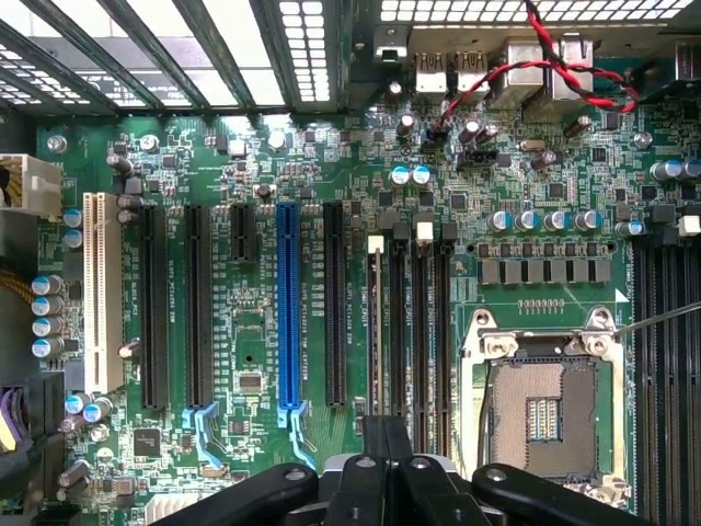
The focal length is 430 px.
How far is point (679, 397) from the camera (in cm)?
20.0
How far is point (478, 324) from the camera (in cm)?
19.9
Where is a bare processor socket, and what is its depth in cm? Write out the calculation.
Position in the image: (544, 411)
Edges: (462, 397), (622, 399)
Apparent size = √((622 - 462)² + (399 - 397)²) = 160 px
True size ≈ 7.5 cm
Depth = focal length · true size / apparent size = 430 · 7.5 / 160 = 20.2 cm
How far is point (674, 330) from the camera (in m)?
0.198
